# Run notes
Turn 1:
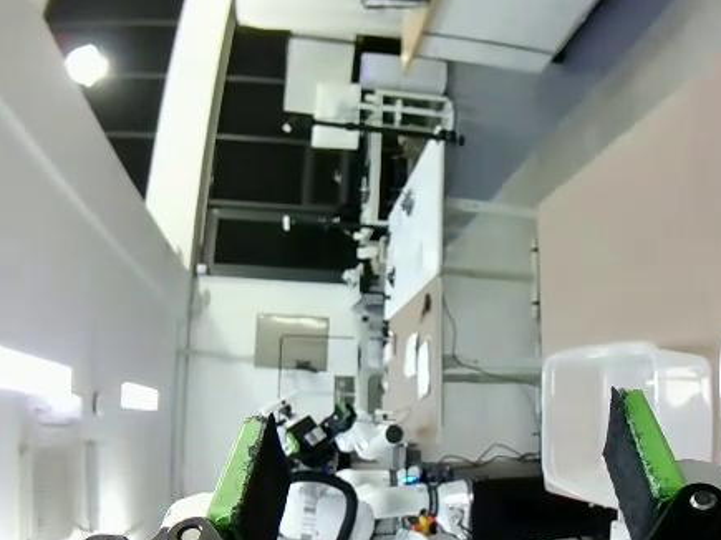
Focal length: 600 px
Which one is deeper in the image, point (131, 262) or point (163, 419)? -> point (163, 419)
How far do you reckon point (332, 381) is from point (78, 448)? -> about 10.3 ft
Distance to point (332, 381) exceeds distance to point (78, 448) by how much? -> about 9.5 ft
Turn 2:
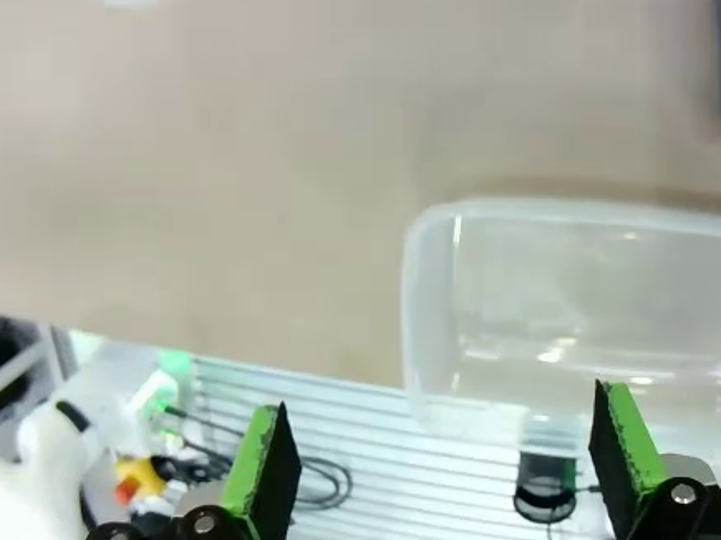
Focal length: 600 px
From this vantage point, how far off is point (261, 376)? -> about 2.8 ft
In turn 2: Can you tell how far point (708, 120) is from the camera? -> about 1.4 ft
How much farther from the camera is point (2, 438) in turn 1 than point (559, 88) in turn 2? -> 5.4 ft
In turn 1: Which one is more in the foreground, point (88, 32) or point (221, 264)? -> point (88, 32)
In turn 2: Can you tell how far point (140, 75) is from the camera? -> about 1.9 ft
